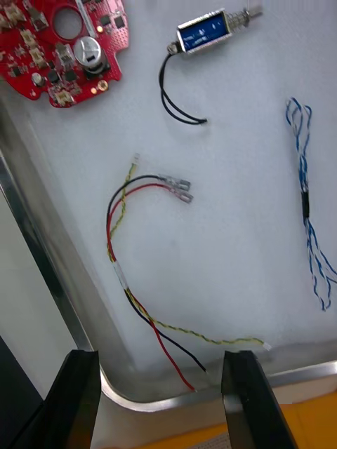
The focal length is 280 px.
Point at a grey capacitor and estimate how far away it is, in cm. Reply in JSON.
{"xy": [89, 53], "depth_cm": 16.1}
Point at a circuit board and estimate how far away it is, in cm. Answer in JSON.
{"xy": [31, 53], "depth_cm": 17.4}
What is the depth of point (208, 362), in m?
0.224
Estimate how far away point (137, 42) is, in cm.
17.6
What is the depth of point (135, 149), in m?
0.193
